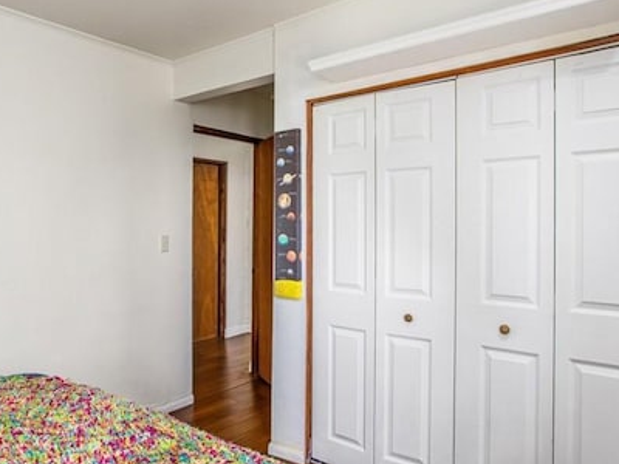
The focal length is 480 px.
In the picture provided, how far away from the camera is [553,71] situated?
6.86 ft

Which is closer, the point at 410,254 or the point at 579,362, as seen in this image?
the point at 579,362

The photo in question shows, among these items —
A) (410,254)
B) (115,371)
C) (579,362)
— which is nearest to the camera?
(579,362)

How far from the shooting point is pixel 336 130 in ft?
8.71

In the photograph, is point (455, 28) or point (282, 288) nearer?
point (455, 28)

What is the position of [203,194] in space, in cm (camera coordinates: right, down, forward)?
(-123, -43, 547)

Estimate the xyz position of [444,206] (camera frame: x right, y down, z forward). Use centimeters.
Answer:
(61, -11, 234)

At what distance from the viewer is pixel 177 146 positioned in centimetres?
349

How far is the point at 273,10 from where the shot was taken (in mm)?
2657

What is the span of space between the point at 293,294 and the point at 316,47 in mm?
1374

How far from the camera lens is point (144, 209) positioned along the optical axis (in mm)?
3234

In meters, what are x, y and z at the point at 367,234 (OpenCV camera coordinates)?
(0.29, 0.01, 2.56)

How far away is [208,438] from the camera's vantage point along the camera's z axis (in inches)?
55.6

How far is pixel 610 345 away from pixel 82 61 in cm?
304

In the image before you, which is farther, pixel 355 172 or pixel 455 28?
pixel 355 172

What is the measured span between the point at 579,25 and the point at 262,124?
287 cm

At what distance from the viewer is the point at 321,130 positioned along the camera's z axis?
8.88ft

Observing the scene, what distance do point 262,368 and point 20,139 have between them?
2731mm

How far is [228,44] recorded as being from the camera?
3.12m

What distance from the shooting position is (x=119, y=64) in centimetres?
308

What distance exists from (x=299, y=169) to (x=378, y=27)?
813 mm

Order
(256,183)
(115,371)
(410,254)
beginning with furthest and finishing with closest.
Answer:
(256,183)
(115,371)
(410,254)

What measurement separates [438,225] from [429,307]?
0.39 meters
